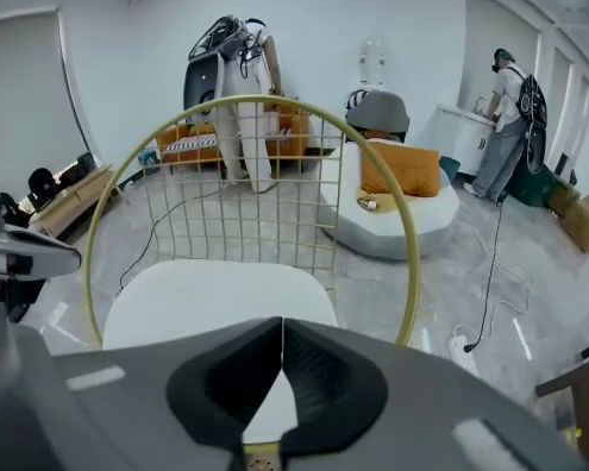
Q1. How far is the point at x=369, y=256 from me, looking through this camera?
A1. Roughly 97.1 cm from the viewpoint.

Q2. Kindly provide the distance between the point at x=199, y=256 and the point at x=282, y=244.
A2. Around 50.6 cm, point to point.

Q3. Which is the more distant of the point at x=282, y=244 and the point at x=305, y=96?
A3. The point at x=305, y=96 is further.

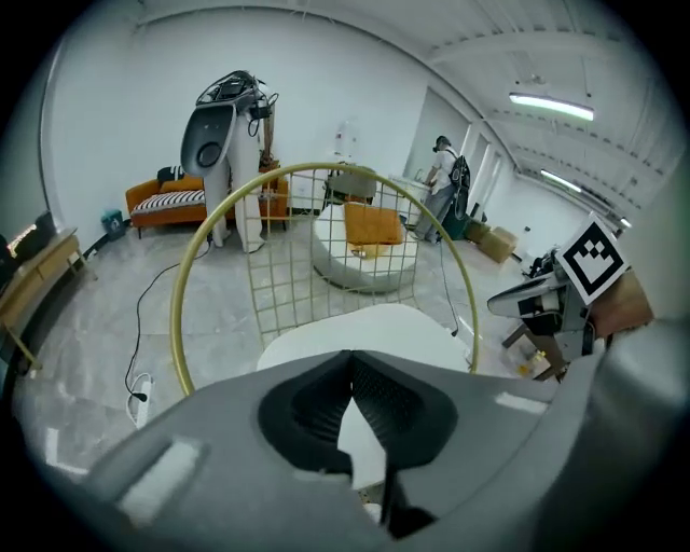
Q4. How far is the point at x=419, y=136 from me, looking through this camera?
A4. Roughly 208.6 cm from the viewpoint.

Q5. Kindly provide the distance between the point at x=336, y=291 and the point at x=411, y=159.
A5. Around 262.5 cm, point to point.

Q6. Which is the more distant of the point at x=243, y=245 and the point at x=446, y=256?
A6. The point at x=446, y=256 is further.

